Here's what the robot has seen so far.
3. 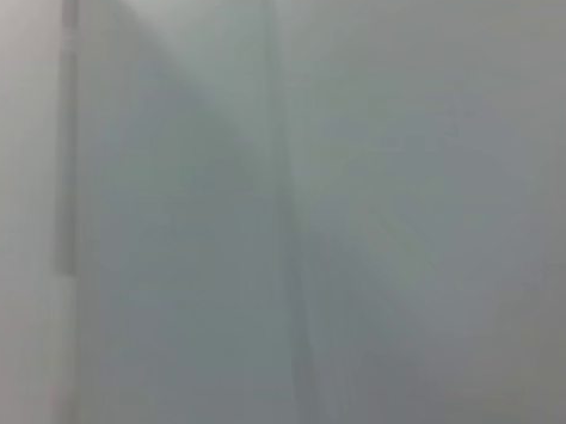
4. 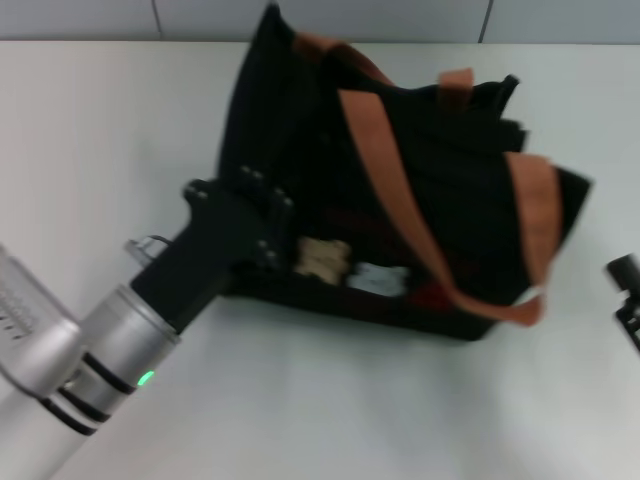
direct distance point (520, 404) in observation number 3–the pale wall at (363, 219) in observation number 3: 17 cm
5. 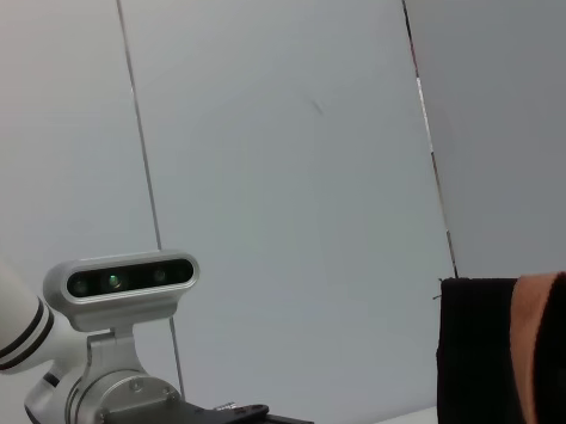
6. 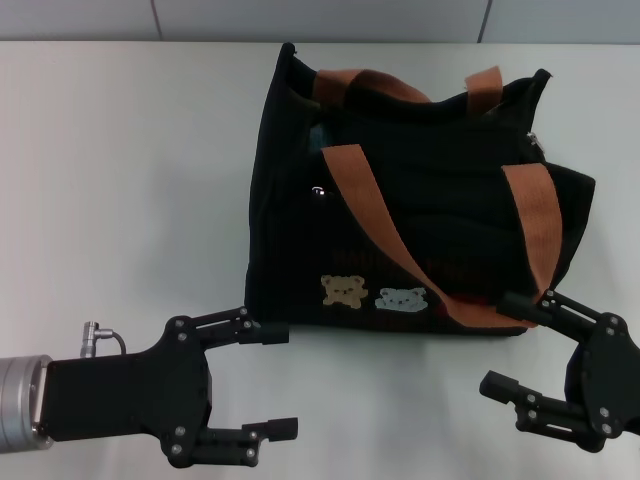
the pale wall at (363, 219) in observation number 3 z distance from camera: 54 cm
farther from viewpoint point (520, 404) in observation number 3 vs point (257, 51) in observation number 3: point (257, 51) in observation number 3
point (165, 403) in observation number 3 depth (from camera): 63 cm
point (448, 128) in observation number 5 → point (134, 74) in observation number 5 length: 42 cm
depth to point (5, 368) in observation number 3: 67 cm
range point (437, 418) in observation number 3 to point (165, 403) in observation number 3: 25 cm
